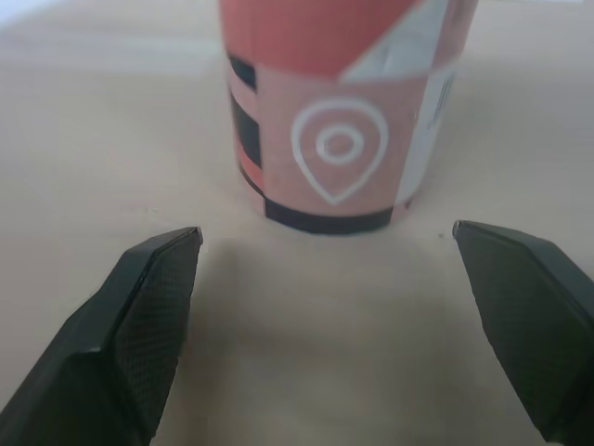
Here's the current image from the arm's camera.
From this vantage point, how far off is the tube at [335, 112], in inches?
3.2 in

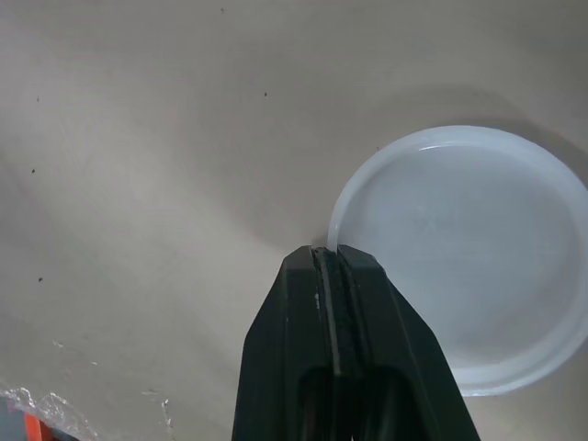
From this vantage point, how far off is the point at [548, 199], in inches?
3.5 in

